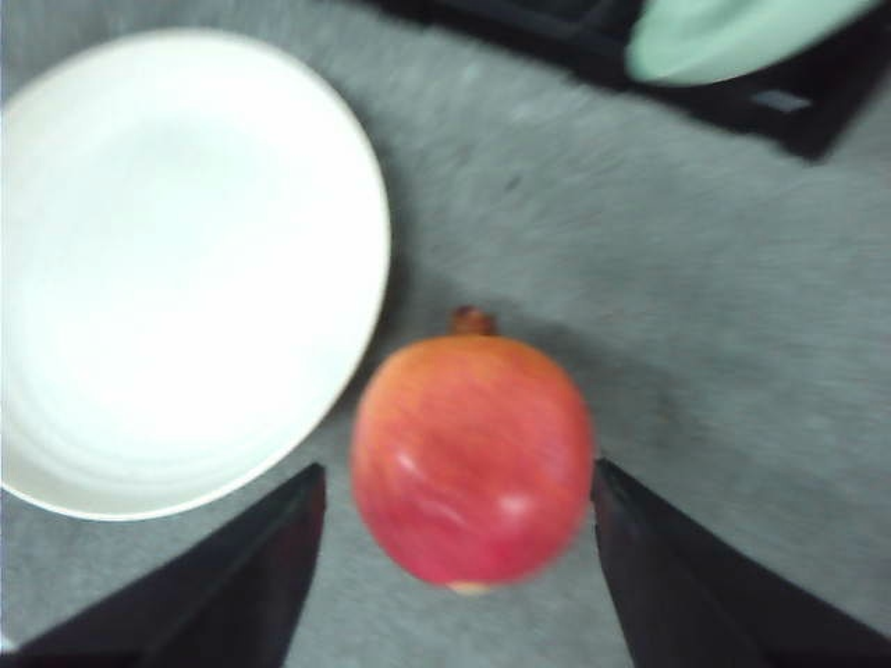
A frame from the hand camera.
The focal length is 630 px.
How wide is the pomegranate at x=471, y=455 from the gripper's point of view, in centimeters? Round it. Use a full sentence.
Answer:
In reality, the pomegranate at x=471, y=455 is 7 cm wide.
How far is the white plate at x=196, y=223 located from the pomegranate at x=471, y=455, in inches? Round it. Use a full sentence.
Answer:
The straight-line distance between the white plate at x=196, y=223 and the pomegranate at x=471, y=455 is 7 in.
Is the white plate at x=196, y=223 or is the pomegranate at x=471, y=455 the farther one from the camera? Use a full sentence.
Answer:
When the white plate at x=196, y=223 and the pomegranate at x=471, y=455 are compared by camera distance, the farther is the white plate.
